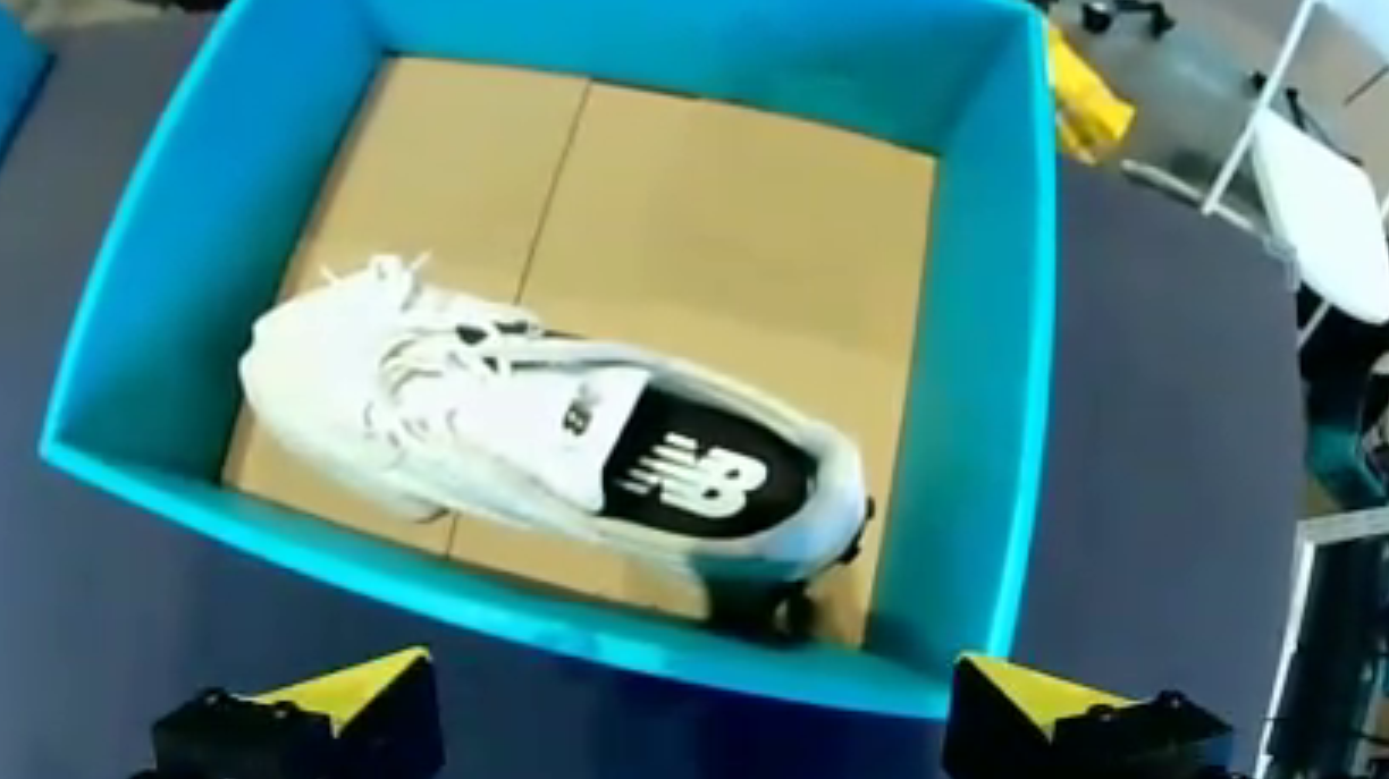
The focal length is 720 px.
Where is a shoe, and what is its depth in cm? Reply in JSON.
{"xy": [430, 399], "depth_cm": 25.9}
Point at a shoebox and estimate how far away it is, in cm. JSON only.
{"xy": [777, 137], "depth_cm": 39.2}
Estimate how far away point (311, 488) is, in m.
0.336
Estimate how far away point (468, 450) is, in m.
0.247
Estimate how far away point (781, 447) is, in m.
0.294
